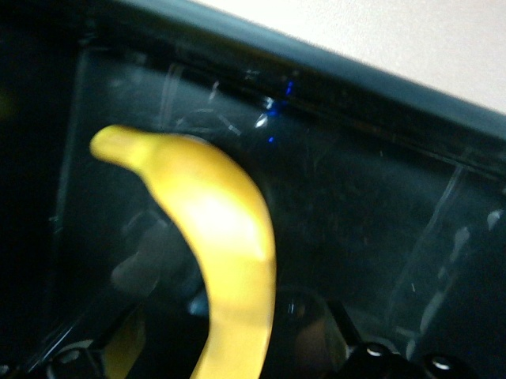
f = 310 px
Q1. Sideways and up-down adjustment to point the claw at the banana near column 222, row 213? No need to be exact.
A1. Left by 4 mm, up by 56 mm.

